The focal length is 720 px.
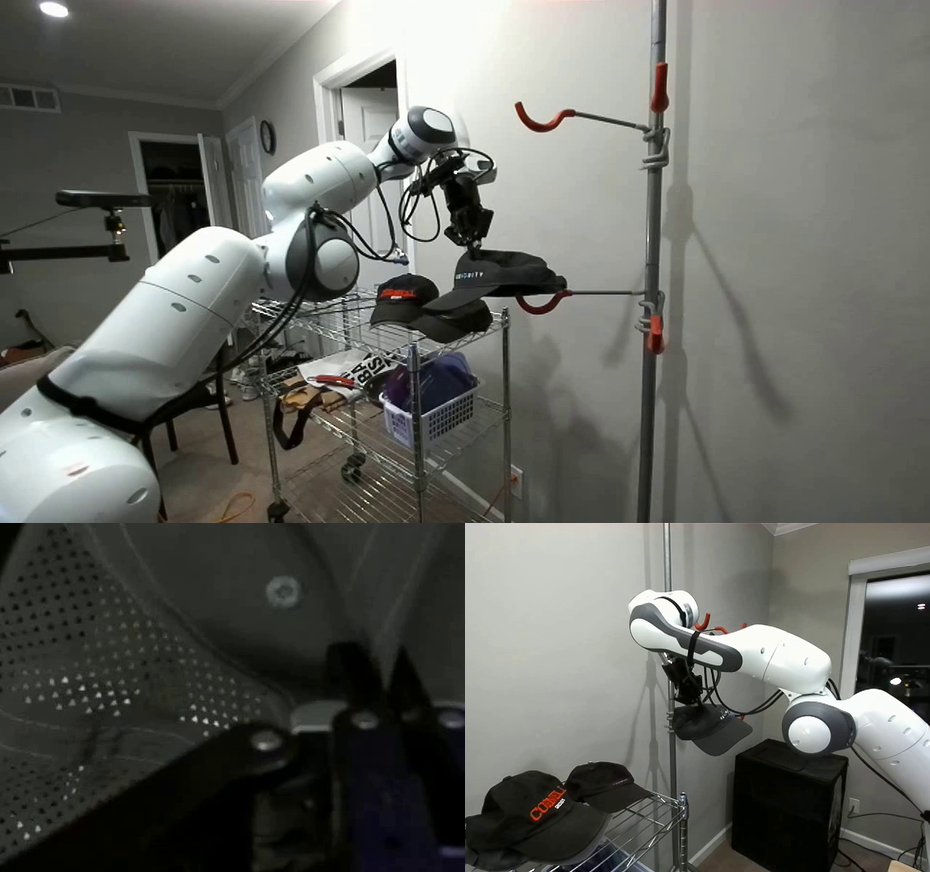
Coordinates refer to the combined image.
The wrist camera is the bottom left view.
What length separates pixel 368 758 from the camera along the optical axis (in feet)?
0.376

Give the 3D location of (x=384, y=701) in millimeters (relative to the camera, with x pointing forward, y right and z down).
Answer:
(141, 30, 1)

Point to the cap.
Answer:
(101, 669)

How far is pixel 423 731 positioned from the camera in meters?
0.130

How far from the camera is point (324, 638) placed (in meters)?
0.174

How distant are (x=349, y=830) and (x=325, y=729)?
0.042m

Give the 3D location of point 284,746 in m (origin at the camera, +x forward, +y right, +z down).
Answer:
(0.122, 0.009, 0.008)

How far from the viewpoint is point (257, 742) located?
0.395ft

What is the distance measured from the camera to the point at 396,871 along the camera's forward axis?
85 millimetres

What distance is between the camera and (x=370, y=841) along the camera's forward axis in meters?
0.091

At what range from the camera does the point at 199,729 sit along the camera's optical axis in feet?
0.634

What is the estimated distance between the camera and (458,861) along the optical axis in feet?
0.319
